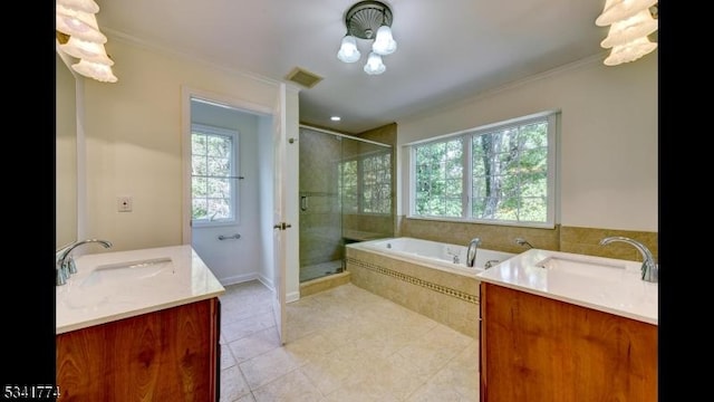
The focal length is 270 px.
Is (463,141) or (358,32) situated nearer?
(358,32)

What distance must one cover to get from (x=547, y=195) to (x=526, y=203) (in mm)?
202

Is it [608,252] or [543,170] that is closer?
[608,252]

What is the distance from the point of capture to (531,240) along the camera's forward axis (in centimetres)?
256

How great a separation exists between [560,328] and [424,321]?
1.41 m

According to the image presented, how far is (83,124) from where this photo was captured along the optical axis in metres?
1.74

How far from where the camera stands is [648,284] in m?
1.17

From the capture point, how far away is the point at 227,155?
3.37 meters

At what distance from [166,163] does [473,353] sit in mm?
2685

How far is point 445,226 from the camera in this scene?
3.31 metres

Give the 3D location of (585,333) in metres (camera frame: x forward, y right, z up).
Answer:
(1.04, 0.89, -0.52)

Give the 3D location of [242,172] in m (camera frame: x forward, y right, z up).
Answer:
(3.43, -1.47, 0.37)

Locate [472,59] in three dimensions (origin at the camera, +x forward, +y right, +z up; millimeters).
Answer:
(2182, 944, 1154)

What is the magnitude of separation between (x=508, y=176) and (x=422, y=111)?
1.30m

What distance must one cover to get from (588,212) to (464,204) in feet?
3.74

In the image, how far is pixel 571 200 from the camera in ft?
7.48

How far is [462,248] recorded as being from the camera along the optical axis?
311 centimetres

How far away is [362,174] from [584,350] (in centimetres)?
323

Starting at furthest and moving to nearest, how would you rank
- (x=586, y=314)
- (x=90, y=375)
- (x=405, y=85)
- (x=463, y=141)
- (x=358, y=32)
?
1. (x=463, y=141)
2. (x=405, y=85)
3. (x=358, y=32)
4. (x=586, y=314)
5. (x=90, y=375)

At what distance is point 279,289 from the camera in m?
2.03

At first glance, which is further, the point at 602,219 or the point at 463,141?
the point at 463,141

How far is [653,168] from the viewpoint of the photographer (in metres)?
1.90

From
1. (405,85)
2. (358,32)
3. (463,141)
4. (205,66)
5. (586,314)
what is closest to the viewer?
(586,314)
